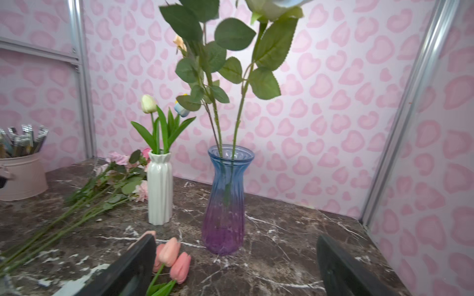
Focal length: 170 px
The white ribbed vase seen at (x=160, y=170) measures 2.3in across.
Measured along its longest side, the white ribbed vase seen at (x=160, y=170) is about 7.0in.
